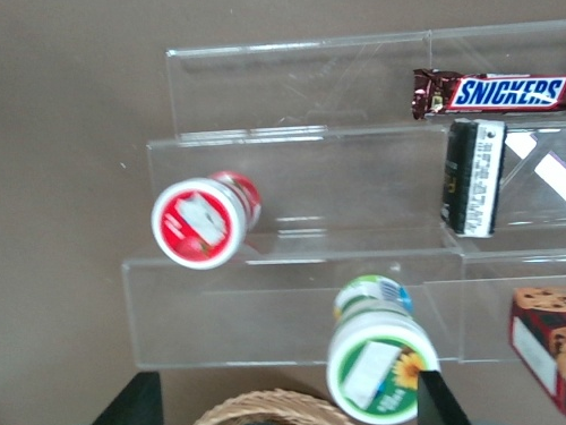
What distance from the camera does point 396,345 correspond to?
8.04 inches

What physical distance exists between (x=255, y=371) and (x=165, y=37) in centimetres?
34.9

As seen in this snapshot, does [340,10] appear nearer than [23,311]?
Yes

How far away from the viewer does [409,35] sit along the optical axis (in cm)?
39.2

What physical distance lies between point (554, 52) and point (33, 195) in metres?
0.525

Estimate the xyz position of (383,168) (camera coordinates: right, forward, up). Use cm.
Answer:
(9.7, 41.5, 4.2)

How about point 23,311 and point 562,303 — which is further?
point 23,311

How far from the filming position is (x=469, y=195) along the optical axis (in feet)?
0.900

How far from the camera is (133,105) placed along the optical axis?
439 mm

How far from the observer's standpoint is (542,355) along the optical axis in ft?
0.735

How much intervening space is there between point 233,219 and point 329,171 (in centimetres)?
17.7

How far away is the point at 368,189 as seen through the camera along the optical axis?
0.420 metres

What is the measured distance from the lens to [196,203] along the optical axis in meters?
0.269

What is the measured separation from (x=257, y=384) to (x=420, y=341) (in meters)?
0.313

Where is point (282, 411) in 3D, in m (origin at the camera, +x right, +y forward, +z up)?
(0.000, 0.416, -0.193)

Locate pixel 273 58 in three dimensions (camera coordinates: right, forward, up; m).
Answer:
(-0.008, 0.413, 0.144)

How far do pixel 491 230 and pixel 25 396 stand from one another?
0.529 m

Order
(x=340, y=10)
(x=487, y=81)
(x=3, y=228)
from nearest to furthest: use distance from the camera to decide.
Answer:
(x=487, y=81) < (x=340, y=10) < (x=3, y=228)

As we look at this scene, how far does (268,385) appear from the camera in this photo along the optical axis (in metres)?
0.473

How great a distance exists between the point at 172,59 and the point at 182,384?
34.1cm

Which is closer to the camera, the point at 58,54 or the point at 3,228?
the point at 58,54

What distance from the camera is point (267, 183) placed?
43.3 centimetres

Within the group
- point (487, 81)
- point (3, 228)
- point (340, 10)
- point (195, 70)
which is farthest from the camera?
point (3, 228)
